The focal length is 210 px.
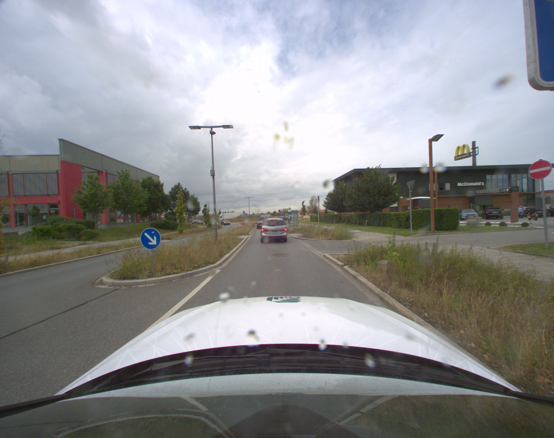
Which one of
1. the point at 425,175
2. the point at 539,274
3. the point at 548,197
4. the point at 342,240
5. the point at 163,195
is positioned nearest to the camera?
the point at 539,274

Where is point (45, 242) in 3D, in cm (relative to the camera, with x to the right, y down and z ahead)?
(-1907, 195, 1677)

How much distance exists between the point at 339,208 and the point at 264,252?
24.8m

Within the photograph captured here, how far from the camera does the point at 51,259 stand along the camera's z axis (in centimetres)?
910

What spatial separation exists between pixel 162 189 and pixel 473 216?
144ft

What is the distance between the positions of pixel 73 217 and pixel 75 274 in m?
26.6

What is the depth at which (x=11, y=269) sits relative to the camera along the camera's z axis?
749 centimetres

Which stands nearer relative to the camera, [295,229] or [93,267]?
[93,267]

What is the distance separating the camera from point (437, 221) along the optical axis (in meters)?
14.1

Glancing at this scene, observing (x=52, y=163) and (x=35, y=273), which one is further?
(x=52, y=163)

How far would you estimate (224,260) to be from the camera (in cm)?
730

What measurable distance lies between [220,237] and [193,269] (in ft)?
28.1

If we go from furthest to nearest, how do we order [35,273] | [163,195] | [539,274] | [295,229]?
[163,195] > [295,229] > [35,273] > [539,274]

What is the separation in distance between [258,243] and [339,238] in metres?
5.27

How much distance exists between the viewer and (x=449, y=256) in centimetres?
570

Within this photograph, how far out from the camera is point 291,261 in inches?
290

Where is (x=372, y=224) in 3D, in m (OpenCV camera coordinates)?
(9.75, 0.71, 22.02)

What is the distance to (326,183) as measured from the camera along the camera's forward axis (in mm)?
52972

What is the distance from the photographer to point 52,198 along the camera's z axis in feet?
103

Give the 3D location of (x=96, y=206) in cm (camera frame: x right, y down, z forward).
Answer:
(-1843, -112, 2075)

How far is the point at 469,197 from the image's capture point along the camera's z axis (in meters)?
40.2

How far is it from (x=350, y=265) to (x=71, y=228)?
2488 cm

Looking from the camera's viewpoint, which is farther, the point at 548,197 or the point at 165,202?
the point at 548,197
